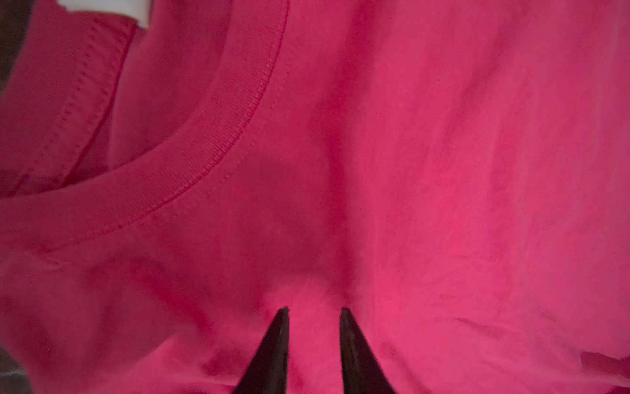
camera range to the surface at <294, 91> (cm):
9.5
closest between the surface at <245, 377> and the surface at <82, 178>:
surface at <245, 377>
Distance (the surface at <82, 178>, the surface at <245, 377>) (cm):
9.2
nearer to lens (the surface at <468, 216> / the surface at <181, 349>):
surface at <181, 349>
